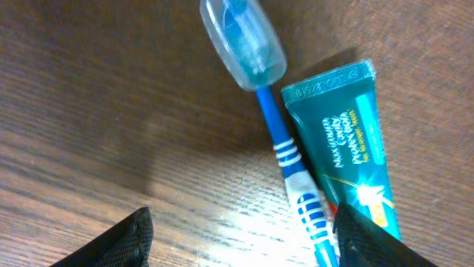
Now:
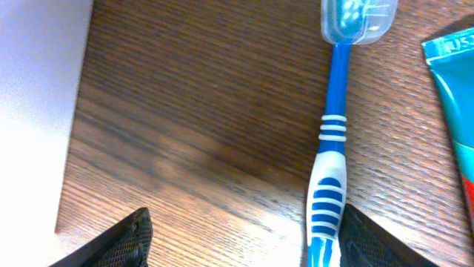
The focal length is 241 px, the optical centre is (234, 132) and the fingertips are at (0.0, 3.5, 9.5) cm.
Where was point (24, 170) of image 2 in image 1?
out of view
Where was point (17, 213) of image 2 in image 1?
out of view
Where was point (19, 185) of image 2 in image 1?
out of view
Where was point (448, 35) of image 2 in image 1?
[298, 83]
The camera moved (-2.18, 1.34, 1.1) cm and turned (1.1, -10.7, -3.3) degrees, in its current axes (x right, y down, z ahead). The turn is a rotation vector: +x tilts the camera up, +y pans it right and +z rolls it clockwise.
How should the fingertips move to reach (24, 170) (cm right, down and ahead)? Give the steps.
In image 1: out of view, so can't triangulate
Depth by eye ≈ 9.6 cm
Right of the camera = (x − centre x) × depth ÷ focal length = (24 − 234) × 9.6 ÷ 241 = -8.4 cm
Down from the camera = (y − centre y) × depth ÷ focal length = (170 − 132) × 9.6 ÷ 241 = 1.5 cm
From the fingertips = (right, down, depth) − fingertips = (-8.4, 1.5, 9.6) − (0.0, 3.5, 9.5) = (-8.4, -2.0, 0.1) cm
Between the fingers? no
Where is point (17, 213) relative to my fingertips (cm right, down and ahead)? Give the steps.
In image 1: out of view, so can't triangulate
Depth by eye ≈ 10.1 cm
Right of the camera = (x − centre x) × depth ÷ focal length = (17 − 234) × 10.1 ÷ 241 = -9.1 cm
Down from the camera = (y − centre y) × depth ÷ focal length = (213 − 132) × 10.1 ÷ 241 = 3.4 cm
From the fingertips = (right, down, depth) − fingertips = (-9.1, 3.4, 10.1) − (0.0, 3.5, 9.5) = (-9.1, -0.1, 0.6) cm
Between the fingers? no
